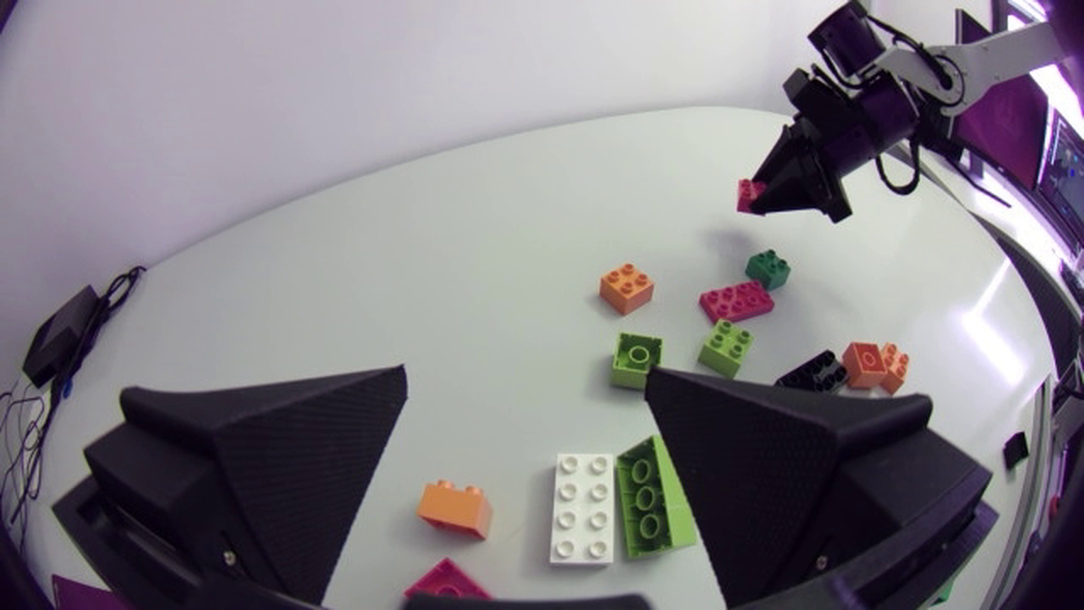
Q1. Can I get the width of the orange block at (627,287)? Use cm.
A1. around 3.5 cm

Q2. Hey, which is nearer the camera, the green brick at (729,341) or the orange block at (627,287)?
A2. the green brick

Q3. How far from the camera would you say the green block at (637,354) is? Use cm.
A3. around 24.6 cm

